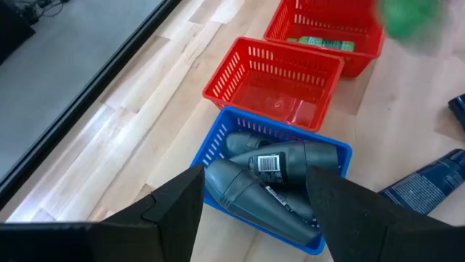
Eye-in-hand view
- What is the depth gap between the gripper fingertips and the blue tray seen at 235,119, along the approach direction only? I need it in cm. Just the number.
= 18.8
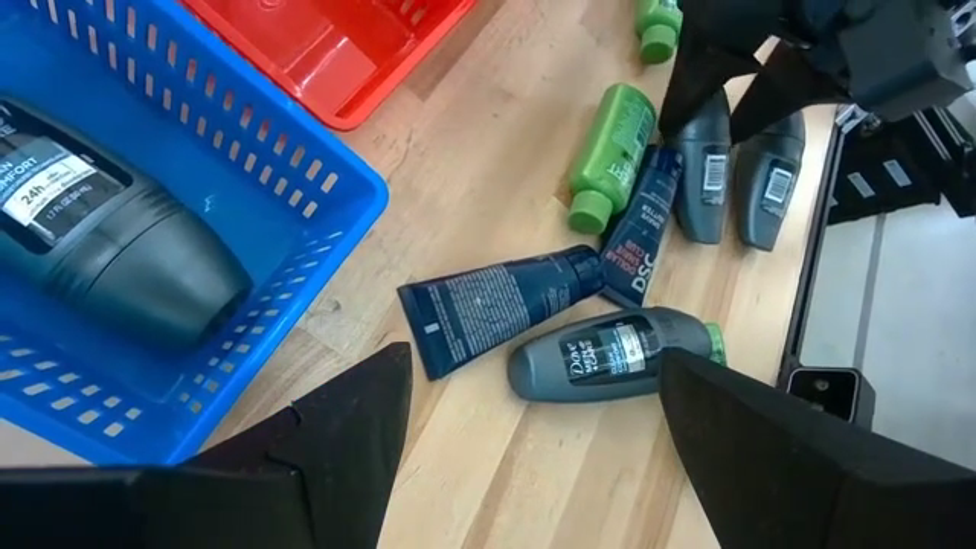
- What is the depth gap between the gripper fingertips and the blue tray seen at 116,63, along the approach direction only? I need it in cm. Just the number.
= 9.5
